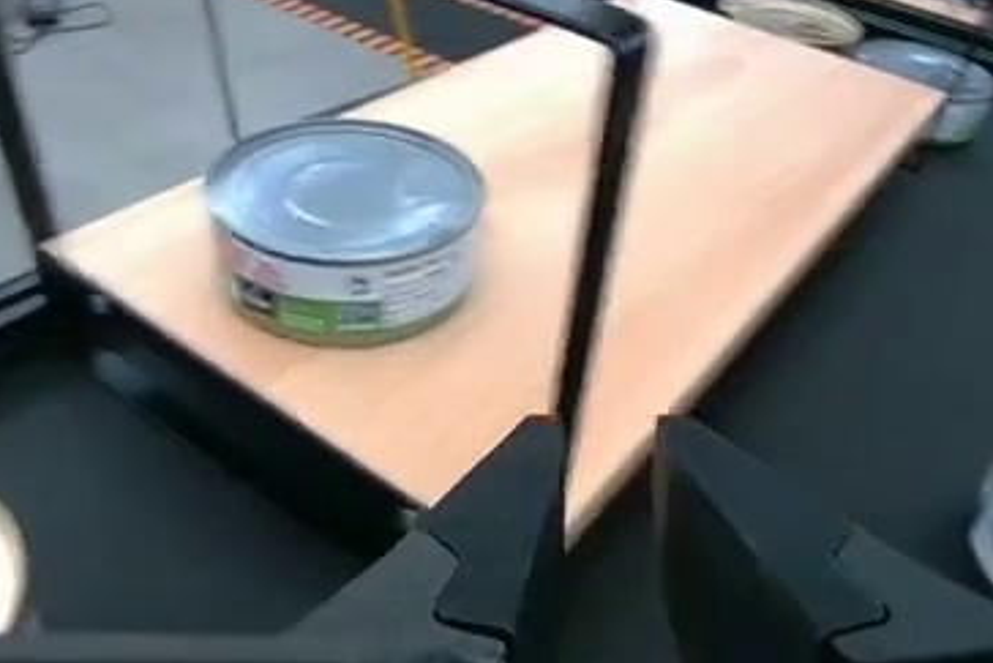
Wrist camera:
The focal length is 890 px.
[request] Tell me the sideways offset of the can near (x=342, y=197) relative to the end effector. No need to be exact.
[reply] That's 66 mm left.
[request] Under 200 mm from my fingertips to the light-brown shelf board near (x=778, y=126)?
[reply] no
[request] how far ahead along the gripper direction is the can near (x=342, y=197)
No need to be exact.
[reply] Roughly 172 mm.
